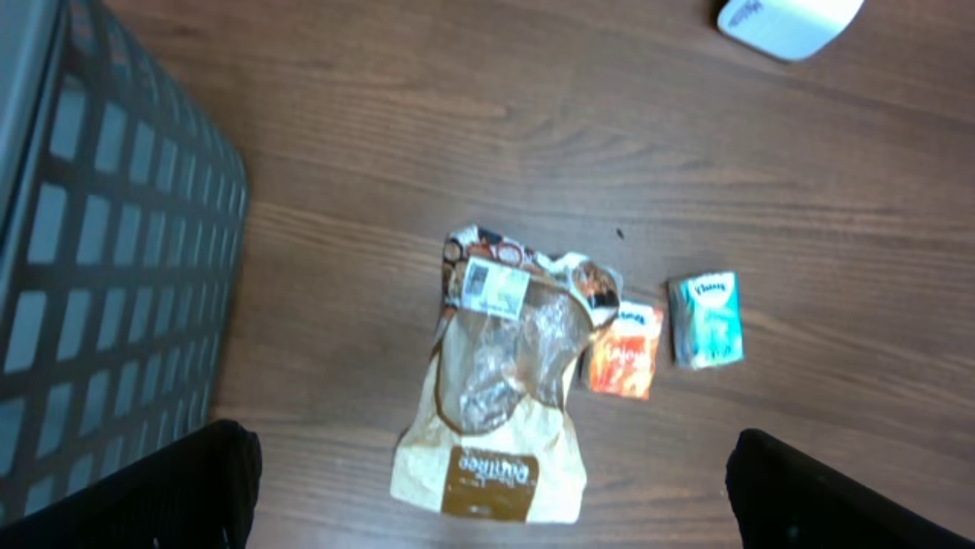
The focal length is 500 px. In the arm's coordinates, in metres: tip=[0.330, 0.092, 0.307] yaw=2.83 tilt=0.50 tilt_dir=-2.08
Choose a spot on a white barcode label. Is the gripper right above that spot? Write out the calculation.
White barcode label: at (495, 282)
Going straight down, the gripper lands at: (449, 331)
Gap right in the picture ≈ 0.035 m
Gap up in the picture ≈ 0.039 m
Picture right, in the arm's axes = (cos(yaw), sin(yaw)) = (cos(2.83), sin(2.83)) = (-0.952, 0.307)
Picture up, in the arm's axes = (-sin(yaw), cos(yaw)) = (-0.307, -0.952)
Move = gap right * picture right + gap up * picture up = 0.035 * (-0.952, 0.307) + 0.039 * (-0.307, -0.952) = (-0.045, -0.026) m
Target = tip + move = (0.330, 0.092) + (-0.045, -0.026) = (0.285, 0.066) m
Length of the move = sqrt((-0.045)^2 + (-0.026)^2) = 0.052 m
Lined up (within 0.02 m)? 0.052 >= 0.02, so no
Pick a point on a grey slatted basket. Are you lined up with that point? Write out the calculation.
Grey slatted basket: at (124, 180)
Going straight down, the gripper lands at: (449, 331)
Gap right in the picture ≈ -0.141 m
Gap up in the picture ≈ 0.076 m
Picture right, in the arm's axes = (cos(yaw), sin(yaw)) = (cos(2.83), sin(2.83)) = (-0.952, 0.307)
Picture up, in the arm's axes = (-sin(yaw), cos(yaw)) = (-0.307, -0.952)
Move = gap right * picture right + gap up * picture up = -0.141 * (-0.952, 0.307) + 0.076 * (-0.307, -0.952) = (0.111, -0.116) m
Target = tip + move = (0.330, 0.092) + (0.111, -0.116) = (0.441, -0.024) m
Length of the move = sqrt(0.111^2 + (-0.116)^2) = 0.161 m
Lined up (within 0.02 m)? 0.161 >= 0.02, so no
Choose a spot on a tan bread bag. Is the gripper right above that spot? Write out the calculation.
Tan bread bag: at (489, 459)
Going straight down, the gripper lands at: (449, 331)
Gap right in the picture ≈ 0.031 m
Gap up in the picture ≈ -0.096 m
Picture right, in the arm's axes = (cos(yaw), sin(yaw)) = (cos(2.83), sin(2.83)) = (-0.952, 0.307)
Picture up, in the arm's axes = (-sin(yaw), cos(yaw)) = (-0.307, -0.952)
Move = gap right * picture right + gap up * picture up = 0.031 * (-0.952, 0.307) + (-0.096) * (-0.307, -0.952) = (0.000, 0.101) m
Target = tip + move = (0.330, 0.092) + (0.000, 0.101) = (0.330, 0.193) m
Length of the move = sqrt(0.000^2 + 0.101^2) = 0.101 m
Lined up (within 0.02 m)? 0.101 >= 0.02, so no
